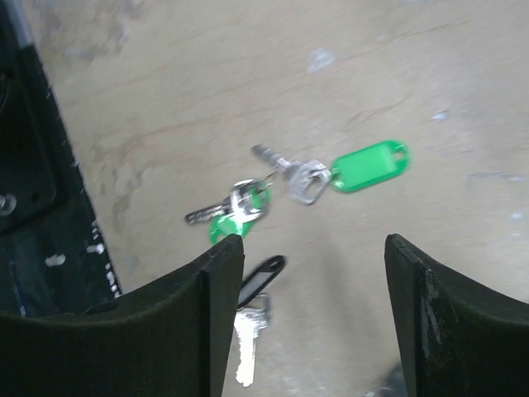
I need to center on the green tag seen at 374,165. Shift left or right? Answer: Easy: right.
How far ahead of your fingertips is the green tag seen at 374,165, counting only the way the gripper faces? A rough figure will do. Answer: Estimated 3 in.
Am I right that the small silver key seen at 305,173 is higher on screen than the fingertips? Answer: Yes.
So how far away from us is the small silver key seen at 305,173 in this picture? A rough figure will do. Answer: It's roughly 9 in from the lens.
